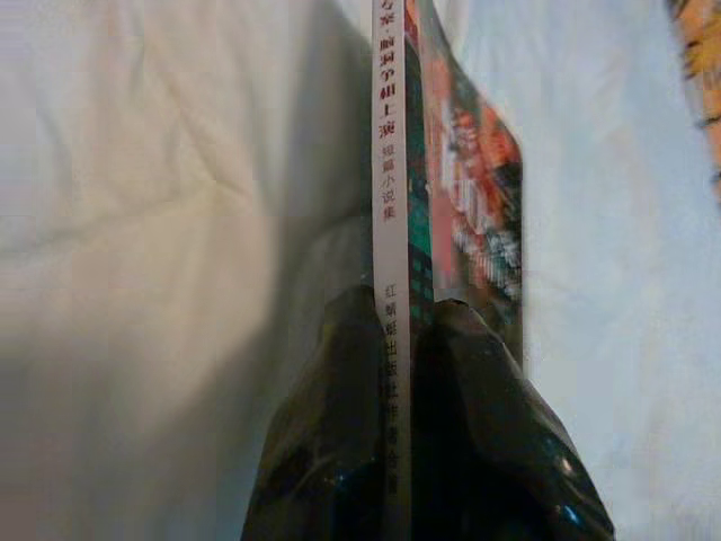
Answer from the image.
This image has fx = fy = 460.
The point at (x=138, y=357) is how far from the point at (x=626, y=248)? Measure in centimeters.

Somewhere around 27.9 cm.

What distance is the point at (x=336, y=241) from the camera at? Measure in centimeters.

Roughly 14.2 cm from the viewpoint.

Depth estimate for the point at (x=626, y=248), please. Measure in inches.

About 11.0 in from the camera.

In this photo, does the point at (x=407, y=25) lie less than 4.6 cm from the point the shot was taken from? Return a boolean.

false

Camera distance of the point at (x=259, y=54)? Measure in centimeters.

14.2 cm from the camera.

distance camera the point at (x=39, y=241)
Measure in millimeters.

94 mm.

